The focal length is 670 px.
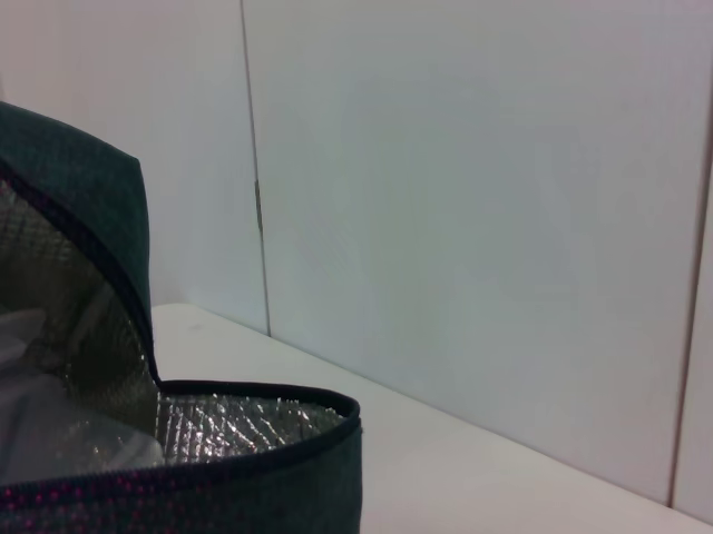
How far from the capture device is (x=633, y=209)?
325 millimetres

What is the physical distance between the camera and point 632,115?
1.034 ft

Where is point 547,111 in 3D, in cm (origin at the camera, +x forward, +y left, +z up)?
(34.6, -9.4, 8.0)

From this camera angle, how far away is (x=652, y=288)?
0.33 m

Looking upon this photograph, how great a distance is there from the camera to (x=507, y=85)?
360 mm

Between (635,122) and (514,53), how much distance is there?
75 millimetres

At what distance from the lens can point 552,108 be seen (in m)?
0.34

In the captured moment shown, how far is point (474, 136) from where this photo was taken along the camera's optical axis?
1.257ft

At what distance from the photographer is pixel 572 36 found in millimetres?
328

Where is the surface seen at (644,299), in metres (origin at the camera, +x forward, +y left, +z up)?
(0.331, -0.137, -0.015)

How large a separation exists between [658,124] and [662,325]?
0.10m

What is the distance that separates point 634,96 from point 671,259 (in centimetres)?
7.8

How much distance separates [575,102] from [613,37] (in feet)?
0.11

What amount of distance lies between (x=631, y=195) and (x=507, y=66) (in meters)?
0.09

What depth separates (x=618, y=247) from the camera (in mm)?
334

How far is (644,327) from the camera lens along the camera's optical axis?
1.099ft

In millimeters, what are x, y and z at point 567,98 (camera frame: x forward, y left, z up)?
(336, -101, 84)

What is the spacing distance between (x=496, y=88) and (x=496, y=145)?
30mm
